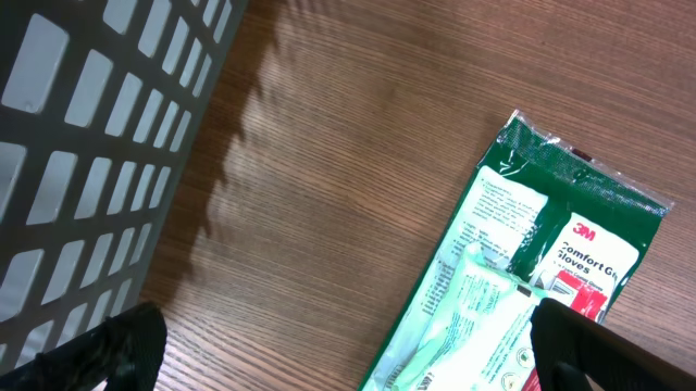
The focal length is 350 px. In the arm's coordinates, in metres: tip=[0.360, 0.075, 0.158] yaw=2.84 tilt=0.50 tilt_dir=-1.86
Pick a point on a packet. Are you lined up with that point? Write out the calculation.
Packet: at (561, 218)
Spot straight below the gripper: (348, 250)
Error right in the picture ≈ 0.153 m
Error up in the picture ≈ 0.026 m
Picture right, in the arm's axes = (cos(yaw), sin(yaw)) = (cos(2.84), sin(2.84)) = (-0.955, 0.297)
Picture up, in the arm's axes = (-sin(yaw), cos(yaw)) = (-0.297, -0.955)
Move = error right × picture right + error up × picture up = 0.153 × (-0.955, 0.297) + 0.026 × (-0.297, -0.955) = (-0.154, 0.021) m
Goal = tip + move = (0.360, 0.075) + (-0.154, 0.021) = (0.206, 0.096) m
Length of the move = √((-0.154)² + 0.021²) = 0.155 m
Lined up (within 0.02 m)? 0.155 ≥ 0.02, so no
